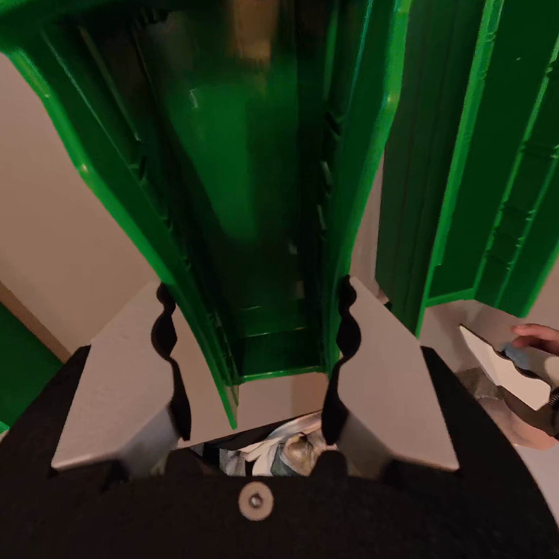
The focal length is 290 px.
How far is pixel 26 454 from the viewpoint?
5.3 centimetres

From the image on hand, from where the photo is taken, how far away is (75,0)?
80mm

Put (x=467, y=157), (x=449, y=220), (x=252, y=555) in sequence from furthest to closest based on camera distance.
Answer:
1. (x=449, y=220)
2. (x=467, y=157)
3. (x=252, y=555)

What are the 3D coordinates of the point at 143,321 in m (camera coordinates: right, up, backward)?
(-0.047, -0.015, -0.095)

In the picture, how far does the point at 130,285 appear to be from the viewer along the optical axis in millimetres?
289

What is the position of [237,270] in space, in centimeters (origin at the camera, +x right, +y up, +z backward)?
(-3.4, 0.5, -22.5)

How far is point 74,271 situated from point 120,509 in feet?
0.95

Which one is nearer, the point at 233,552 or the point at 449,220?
the point at 233,552

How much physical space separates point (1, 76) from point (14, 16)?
18.4 centimetres

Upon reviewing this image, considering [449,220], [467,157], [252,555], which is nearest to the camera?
[252,555]

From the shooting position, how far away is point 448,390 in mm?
77

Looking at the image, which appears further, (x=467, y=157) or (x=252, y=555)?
(x=467, y=157)

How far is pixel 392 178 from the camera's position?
269 millimetres

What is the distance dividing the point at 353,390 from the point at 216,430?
456mm

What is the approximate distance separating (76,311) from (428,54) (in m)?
0.36

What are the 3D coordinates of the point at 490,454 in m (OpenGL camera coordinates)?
(0.045, -0.038, -0.062)

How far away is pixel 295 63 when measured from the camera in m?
0.15

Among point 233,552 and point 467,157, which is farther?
point 467,157

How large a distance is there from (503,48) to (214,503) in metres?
0.34

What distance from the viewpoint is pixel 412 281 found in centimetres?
25.5

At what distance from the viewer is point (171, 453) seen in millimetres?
65

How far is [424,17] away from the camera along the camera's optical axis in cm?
19.5

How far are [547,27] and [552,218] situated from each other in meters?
0.12
